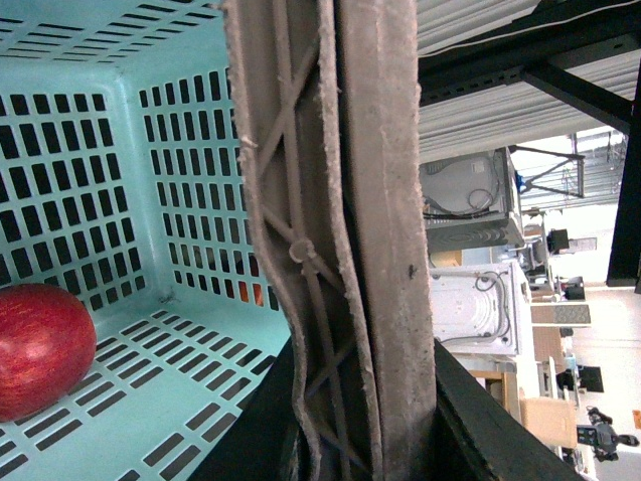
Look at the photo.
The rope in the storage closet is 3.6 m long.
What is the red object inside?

The red object is inside a pale green basket with slotted sides.

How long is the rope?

The rope is 3.6 m long.

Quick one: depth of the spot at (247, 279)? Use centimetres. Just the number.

32.7

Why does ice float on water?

Ice floats because it is less dense than liquid water.

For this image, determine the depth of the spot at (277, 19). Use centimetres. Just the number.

6.7

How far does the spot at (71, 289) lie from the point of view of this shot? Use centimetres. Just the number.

31.2

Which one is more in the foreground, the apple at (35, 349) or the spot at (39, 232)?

apple at (35, 349)

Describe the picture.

A wrist camera looks past a ribbed grey-brown gripper finger at a pale green slotted basket holding a round red object, with a cluttered workspace in the background.

